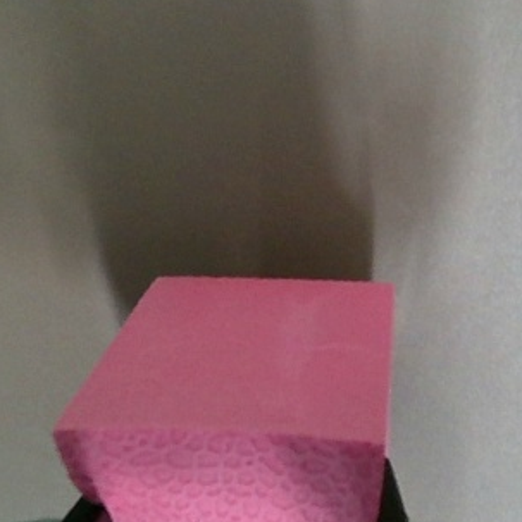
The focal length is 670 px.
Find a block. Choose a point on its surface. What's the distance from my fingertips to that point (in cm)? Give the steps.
Where the fingertips would meet: pixel (249, 511), depth ≈ 16.4 cm
Block: pixel (226, 428), depth ≈ 11.7 cm
Ahead = object depth − fingertip depth = 11.7 − 16.4 = -4.7 cm
Right of the fingertips ≈ -0.1 cm
Down from the fingertips ≈ -3.3 cm
Distance = √(ahead² + right² + down²) = √((-4.7)² + (-0.1)² + (-3.3)²) = 5.7 cm
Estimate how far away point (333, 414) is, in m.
0.119
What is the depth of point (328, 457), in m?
0.115
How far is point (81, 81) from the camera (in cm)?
17.5
